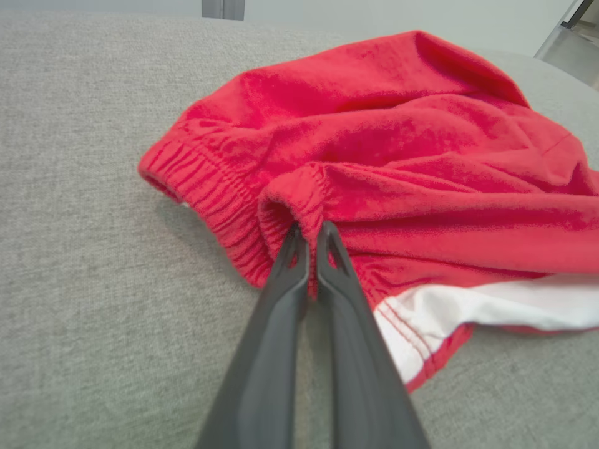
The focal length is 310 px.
(1) Of the spot at <442, 301> and the garment at pixel <435, 156>, which sits deeper in the scene?
Solution: The garment at pixel <435, 156>.
(2) Of the spot at <157, 373> and the spot at <580, 322>, which sits deeper in the scene?
Solution: The spot at <580, 322>.
(3) Of the spot at <576, 428> and the spot at <42, 357>, which sits deeper in the scene?
Solution: The spot at <576, 428>.
(4) Depth estimate for the spot at <277, 193>, please.
Solution: 9 centimeters.
(5) Give me the depth of the spot at <482, 415>.
Solution: 11 centimeters.
